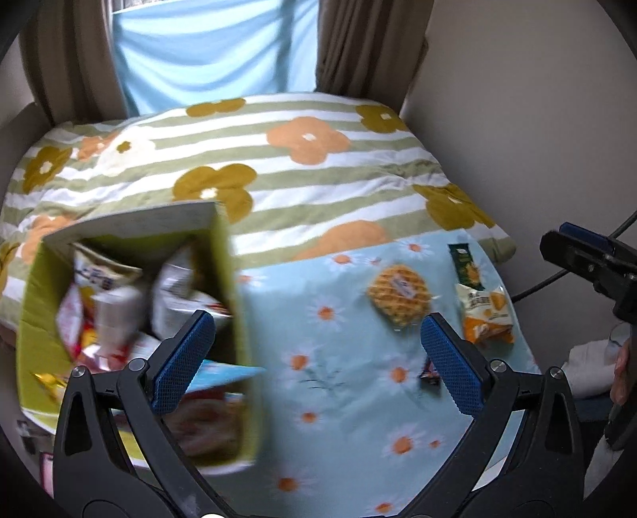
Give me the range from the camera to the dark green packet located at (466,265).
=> Around 38.5 cm.
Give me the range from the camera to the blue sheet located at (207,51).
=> Around 82.8 cm.
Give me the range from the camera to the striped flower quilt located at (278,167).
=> Around 74.3 cm.
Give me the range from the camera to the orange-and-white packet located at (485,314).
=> Around 29.1 cm.
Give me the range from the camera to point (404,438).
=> Around 22.2 cm.
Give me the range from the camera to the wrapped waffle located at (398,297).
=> Around 32.0 cm.
